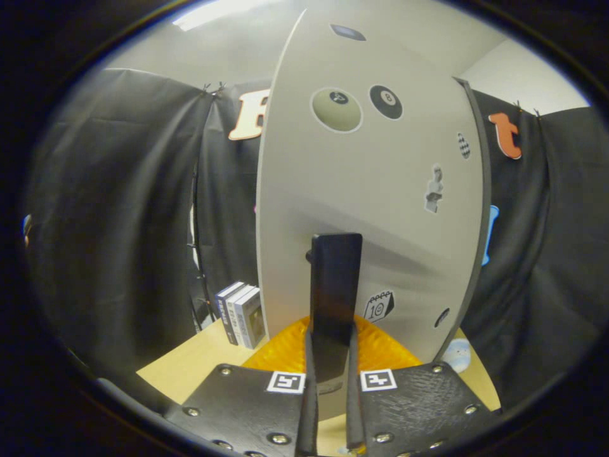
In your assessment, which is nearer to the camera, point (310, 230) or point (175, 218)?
point (310, 230)

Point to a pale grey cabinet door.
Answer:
(368,190)

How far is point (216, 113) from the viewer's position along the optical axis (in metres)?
0.722

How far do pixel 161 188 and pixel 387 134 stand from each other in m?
0.817

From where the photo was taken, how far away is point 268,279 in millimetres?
108

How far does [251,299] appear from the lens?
32.4cm

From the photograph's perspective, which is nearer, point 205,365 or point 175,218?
point 205,365

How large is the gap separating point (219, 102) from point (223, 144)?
286 millimetres

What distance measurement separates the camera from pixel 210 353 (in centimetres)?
32.4

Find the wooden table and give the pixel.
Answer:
(190, 368)

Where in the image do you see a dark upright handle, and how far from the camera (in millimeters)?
(334, 298), 103 millimeters

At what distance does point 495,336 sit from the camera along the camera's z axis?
0.529 m

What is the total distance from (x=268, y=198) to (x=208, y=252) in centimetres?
79.3

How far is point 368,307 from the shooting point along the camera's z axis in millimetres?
129

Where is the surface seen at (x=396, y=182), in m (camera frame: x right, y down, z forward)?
(0.057, -0.034, 0.120)

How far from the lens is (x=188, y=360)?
0.954ft

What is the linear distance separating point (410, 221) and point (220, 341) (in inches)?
18.03

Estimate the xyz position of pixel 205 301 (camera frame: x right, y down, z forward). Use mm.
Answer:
(-471, 377, 836)

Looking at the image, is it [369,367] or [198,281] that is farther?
[198,281]

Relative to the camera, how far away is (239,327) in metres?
0.315
